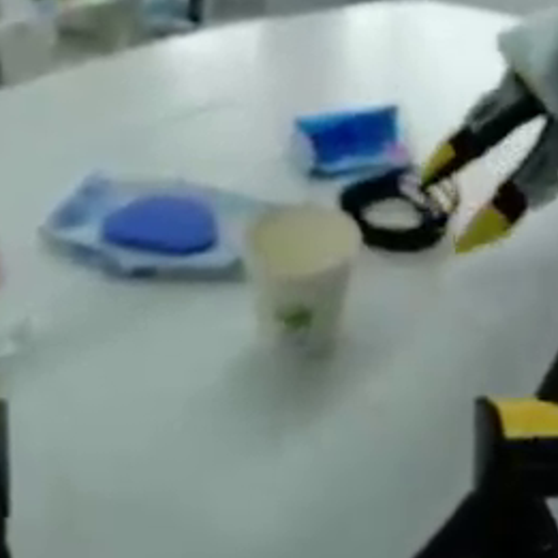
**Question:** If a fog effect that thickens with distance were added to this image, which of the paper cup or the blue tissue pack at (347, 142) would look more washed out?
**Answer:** The blue tissue pack.

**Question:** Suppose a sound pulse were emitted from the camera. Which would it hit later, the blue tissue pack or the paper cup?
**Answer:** The blue tissue pack.

